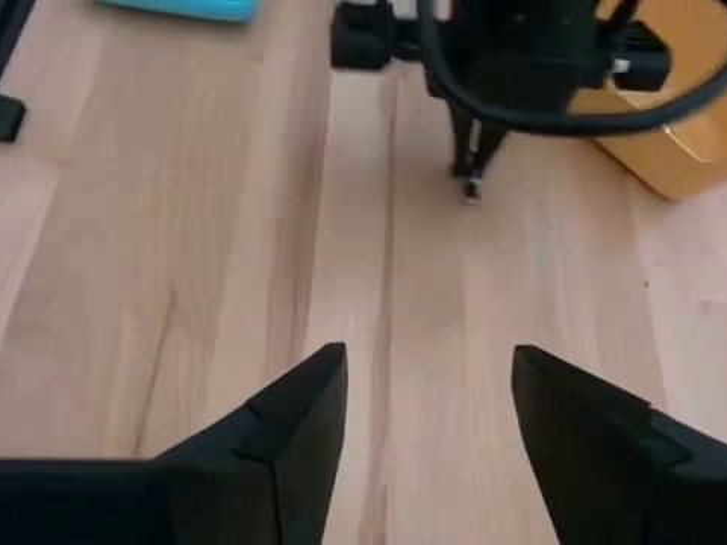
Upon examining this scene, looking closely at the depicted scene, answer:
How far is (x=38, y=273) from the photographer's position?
0.23 metres

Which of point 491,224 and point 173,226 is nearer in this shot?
point 173,226

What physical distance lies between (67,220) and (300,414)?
227 mm

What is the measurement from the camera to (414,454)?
24.6cm

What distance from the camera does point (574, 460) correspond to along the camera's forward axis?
76 mm

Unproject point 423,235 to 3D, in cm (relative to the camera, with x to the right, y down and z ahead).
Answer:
(3.7, -2.2, 29.5)

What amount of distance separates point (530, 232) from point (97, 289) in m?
0.25

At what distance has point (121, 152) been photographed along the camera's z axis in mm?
265

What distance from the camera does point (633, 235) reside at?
0.34m

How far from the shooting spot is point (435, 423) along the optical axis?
10.03 inches

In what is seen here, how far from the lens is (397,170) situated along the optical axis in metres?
0.31

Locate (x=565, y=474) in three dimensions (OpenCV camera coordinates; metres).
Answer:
(0.034, 0.034, 0.079)

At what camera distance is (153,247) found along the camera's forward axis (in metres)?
0.25

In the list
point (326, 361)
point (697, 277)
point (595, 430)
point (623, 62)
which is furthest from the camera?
point (697, 277)

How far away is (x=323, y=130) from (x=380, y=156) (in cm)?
3.9

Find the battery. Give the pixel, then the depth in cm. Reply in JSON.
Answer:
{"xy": [471, 188], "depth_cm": 31.0}

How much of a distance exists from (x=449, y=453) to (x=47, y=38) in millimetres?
316

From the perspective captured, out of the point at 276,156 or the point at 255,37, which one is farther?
the point at 255,37
